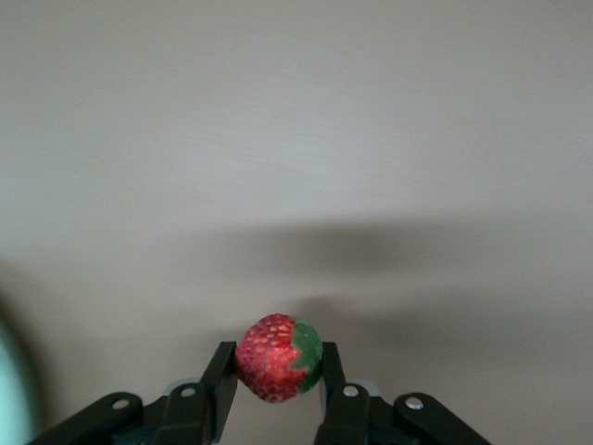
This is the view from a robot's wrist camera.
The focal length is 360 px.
[request] Give me the width of the small red strawberry, please. Round it.
[reply] ~0.03 metres
[request] Estimate the camera's range to the small red strawberry. Round it.
[reply] ~0.13 metres
